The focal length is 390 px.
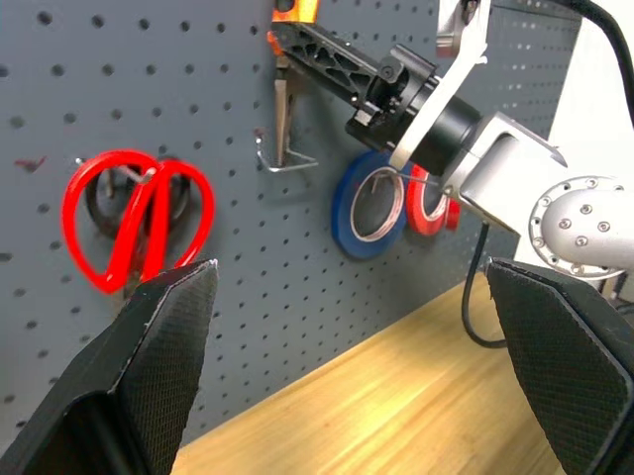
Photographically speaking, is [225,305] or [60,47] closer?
[60,47]

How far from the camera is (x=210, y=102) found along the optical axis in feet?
0.85

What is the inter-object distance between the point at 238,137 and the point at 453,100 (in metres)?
0.15

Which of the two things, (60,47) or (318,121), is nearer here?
(60,47)

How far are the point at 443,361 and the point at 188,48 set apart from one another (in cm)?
43.0

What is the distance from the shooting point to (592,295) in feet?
0.24

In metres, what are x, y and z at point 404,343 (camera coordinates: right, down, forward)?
(0.115, 0.136, 0.501)

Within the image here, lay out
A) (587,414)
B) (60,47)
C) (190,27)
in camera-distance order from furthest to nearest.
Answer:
(190,27)
(60,47)
(587,414)

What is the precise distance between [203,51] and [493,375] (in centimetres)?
45.5

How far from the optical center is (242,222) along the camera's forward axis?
310mm

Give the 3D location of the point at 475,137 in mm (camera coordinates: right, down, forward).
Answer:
(93, -59, 225)

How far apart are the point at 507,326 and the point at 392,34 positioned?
324mm

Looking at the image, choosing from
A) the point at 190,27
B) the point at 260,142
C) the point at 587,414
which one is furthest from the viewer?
the point at 260,142

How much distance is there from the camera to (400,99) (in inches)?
8.89

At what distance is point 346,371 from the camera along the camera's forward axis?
1.510ft

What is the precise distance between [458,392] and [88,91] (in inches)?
17.56

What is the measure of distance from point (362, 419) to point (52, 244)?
1.069ft

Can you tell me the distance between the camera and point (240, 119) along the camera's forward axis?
276 millimetres

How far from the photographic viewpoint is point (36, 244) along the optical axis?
22.7cm

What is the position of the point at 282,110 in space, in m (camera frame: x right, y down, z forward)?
(-0.023, -0.094, 0.284)

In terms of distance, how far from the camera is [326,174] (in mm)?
349

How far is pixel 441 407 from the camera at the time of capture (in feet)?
1.38
